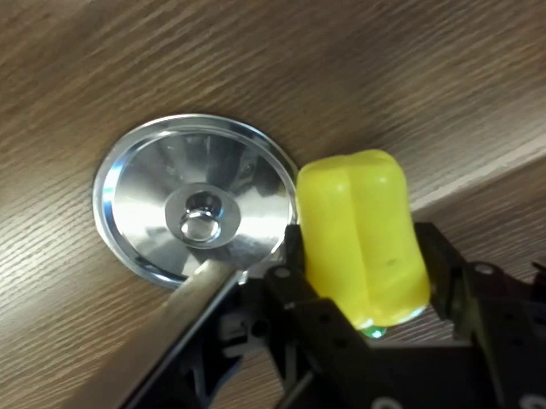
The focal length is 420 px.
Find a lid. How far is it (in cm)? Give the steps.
Location: (153, 205)
Edge pixels: (95, 222), (295, 168)
Size in pixels = sqrt((295 - 95)**2 + (222 - 168)**2) = 207 px
True size ~ 9.8 cm
Distance = focal length * true size / size in pixels = 420 * 9.8 / 207 = 19.9 cm
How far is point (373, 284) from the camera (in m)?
0.124
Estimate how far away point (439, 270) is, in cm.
14.3
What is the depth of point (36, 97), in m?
0.168
